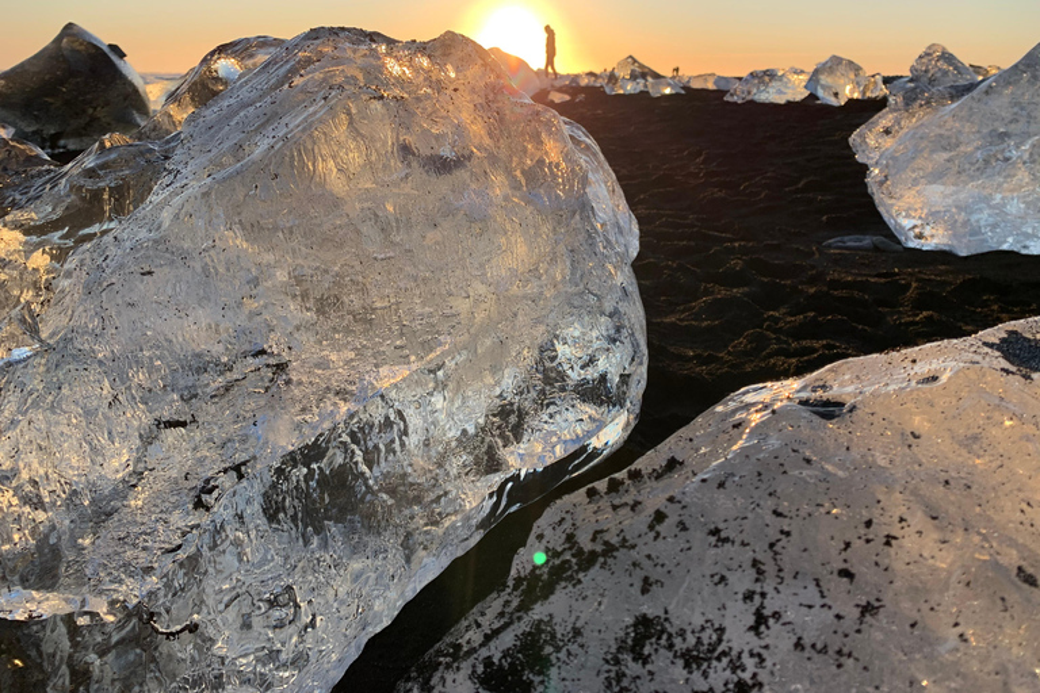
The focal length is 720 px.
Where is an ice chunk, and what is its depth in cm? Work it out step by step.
Location: (209, 81)
Edge pixels: (137, 138), (271, 37)
Size in pixels = √((271 − 137)² + (138 − 37)²) = 168 px
True size ≈ 35.0 cm
Distance from the camera = focal length × true size ÷ size in pixels = 720 × 35.0 ÷ 168 = 150.0 cm
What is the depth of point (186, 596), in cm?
90.2
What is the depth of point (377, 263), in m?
1.021
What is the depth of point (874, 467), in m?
0.950
